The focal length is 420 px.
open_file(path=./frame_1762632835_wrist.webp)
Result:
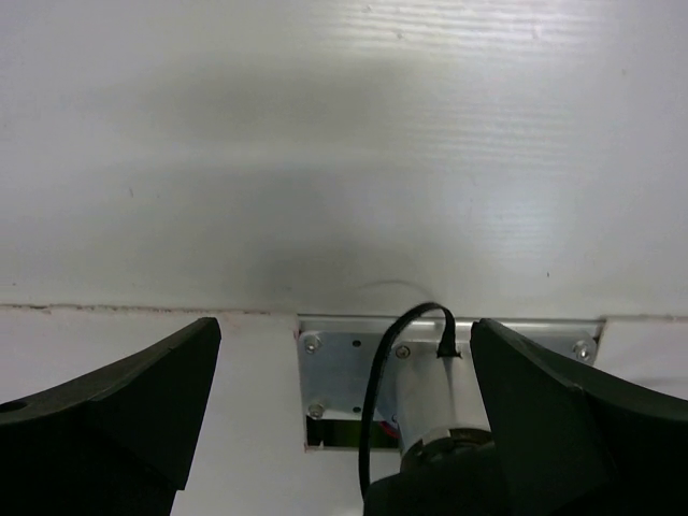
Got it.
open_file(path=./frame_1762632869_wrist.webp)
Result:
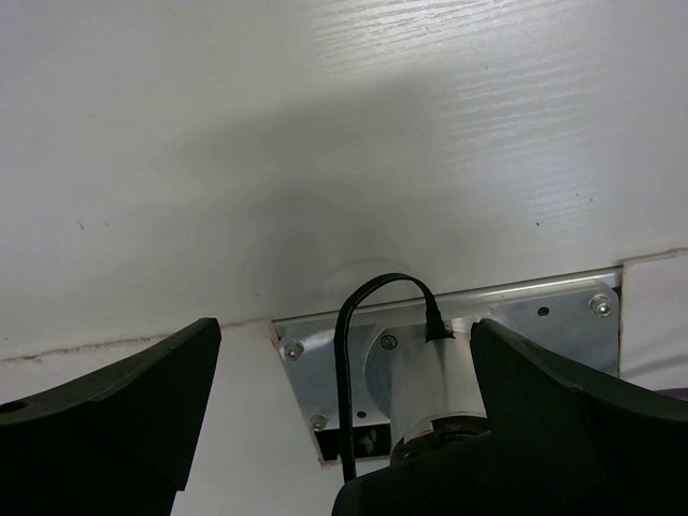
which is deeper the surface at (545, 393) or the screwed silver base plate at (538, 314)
the screwed silver base plate at (538, 314)
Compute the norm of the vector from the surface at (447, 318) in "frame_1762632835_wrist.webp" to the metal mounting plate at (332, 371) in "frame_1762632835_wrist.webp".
81 mm
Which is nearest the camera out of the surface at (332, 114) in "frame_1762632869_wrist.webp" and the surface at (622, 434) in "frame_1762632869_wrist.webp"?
the surface at (622, 434) in "frame_1762632869_wrist.webp"
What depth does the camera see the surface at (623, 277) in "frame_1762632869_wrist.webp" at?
229 mm
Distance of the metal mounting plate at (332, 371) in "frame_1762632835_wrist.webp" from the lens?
271 mm
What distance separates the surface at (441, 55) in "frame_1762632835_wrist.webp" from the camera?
217 mm
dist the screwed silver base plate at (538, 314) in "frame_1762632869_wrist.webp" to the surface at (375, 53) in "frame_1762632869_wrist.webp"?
162 mm
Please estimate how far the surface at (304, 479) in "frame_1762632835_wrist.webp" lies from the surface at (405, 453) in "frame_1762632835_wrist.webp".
164 mm
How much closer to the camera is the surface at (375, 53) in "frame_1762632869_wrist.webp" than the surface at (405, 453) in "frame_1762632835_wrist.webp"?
32 mm
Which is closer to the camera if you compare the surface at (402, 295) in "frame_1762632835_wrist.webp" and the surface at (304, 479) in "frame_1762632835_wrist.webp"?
the surface at (402, 295) in "frame_1762632835_wrist.webp"
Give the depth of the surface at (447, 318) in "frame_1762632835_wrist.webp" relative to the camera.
273 mm
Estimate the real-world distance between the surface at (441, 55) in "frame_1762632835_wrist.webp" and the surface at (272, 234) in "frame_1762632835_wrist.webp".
139 mm
